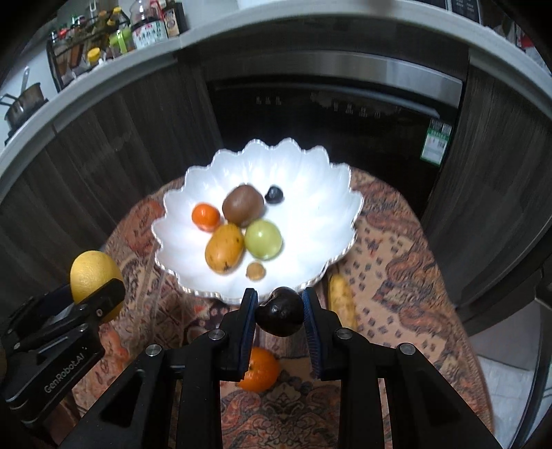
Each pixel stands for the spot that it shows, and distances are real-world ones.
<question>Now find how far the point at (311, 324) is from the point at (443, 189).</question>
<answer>Estimated: 43.1 cm.</answer>
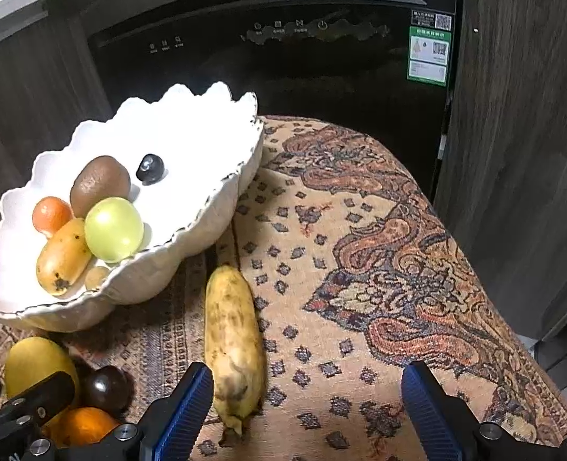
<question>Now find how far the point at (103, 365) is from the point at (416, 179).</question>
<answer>Estimated: 41.3 cm.</answer>
